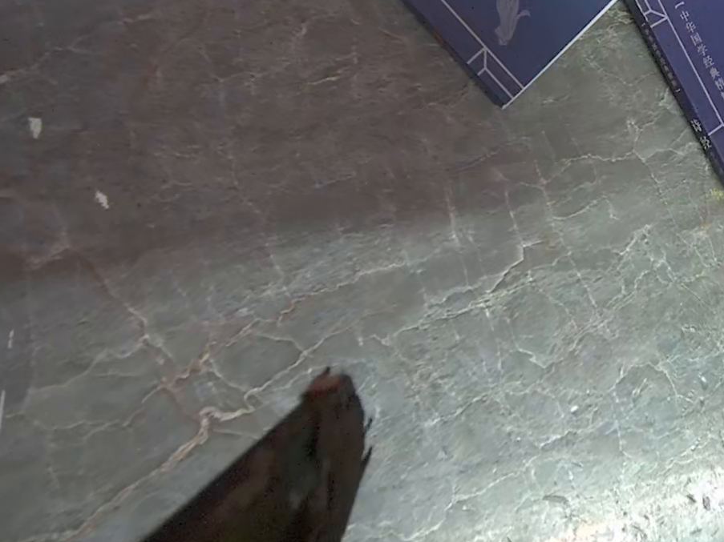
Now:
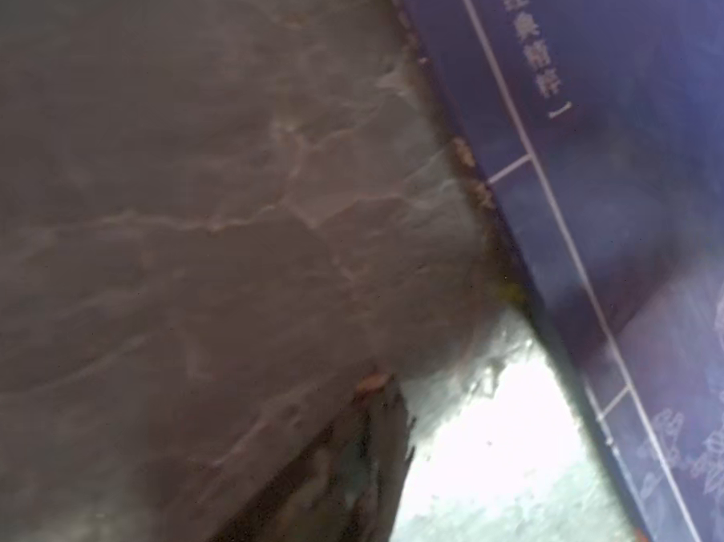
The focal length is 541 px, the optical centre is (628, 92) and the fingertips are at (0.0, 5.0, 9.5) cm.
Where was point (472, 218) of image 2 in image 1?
[702, 159]
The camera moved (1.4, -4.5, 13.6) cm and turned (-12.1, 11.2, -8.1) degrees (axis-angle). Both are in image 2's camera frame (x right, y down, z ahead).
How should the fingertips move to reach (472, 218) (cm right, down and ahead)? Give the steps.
Match in image 1: (702, 159)
Lens distortion: small
Corrected for the turn = (702, 159) rotated by (12.1, -11.2, 8.1) degrees = (594, 46)
Parallax in y = 46 - 218 = -172 px
Pixels from centre = 46 - 92 = -46 px
Depth = (focal length * move down - pixels from centre * move ahead) / parallax = (541 * (-4.5) - (-46) * 13.6) / (-172) = (-2434.5 - (-625.6)) / (-172) = -1808.9 / (-172) = 10.5 cm
Right of the camera = (x - centre x) * depth / focal length = (472 - 628) * 10.5 / 541 = -3.0 cm
Down from the camera = (y - centre y) * depth / focal length = (218 - 92) * 10.5 / 541 = 2.4 cm
Offset = (right, down, depth) - fingertips = (-3.0, 2.4, 10.5) - (0.0, 5.0, 9.5) = (-3.0, -2.6, 1.0) cm
Between the fingers? no
